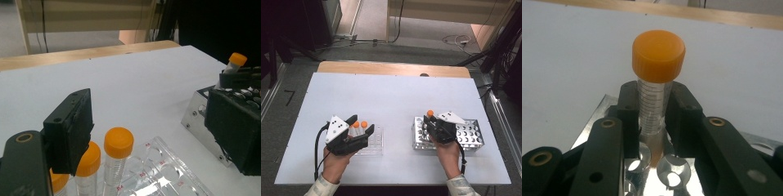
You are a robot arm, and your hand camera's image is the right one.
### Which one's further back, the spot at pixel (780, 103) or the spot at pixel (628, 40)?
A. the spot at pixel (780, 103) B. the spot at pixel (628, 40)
B

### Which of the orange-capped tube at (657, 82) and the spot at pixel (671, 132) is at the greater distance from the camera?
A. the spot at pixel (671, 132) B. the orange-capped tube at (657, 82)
A

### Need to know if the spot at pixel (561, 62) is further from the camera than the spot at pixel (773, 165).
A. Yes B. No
A

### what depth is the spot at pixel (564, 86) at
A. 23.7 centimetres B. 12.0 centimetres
A

